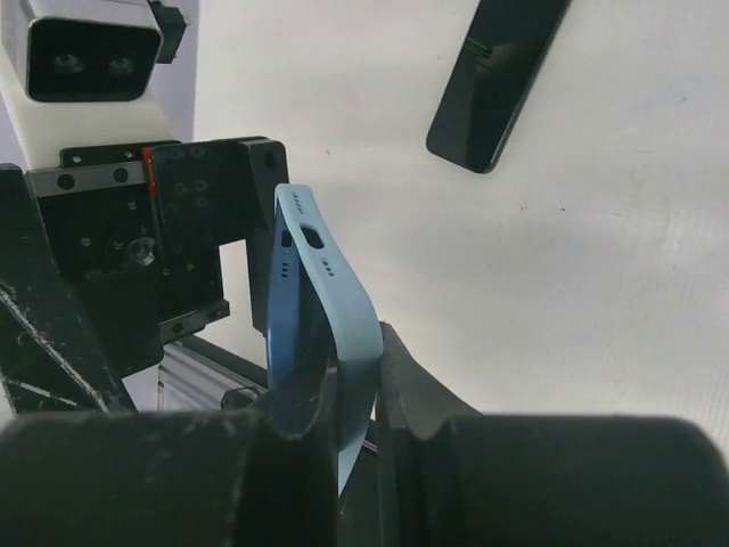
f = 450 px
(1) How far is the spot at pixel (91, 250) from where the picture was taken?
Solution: 18.3 cm
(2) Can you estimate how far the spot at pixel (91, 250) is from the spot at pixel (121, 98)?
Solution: 6.4 cm
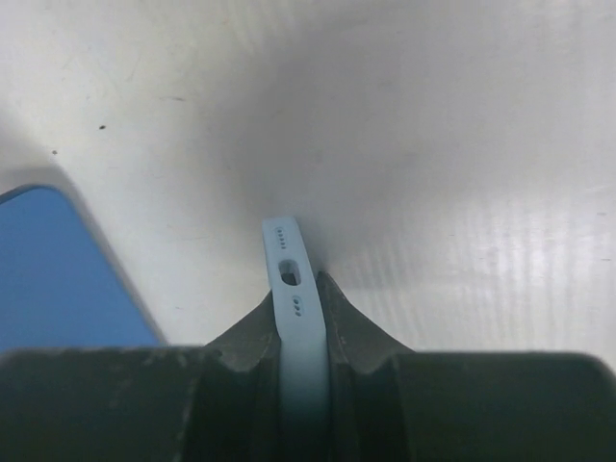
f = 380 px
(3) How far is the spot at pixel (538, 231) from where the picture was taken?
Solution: 11.2 cm
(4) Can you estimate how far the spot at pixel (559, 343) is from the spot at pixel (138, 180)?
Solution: 17.0 cm
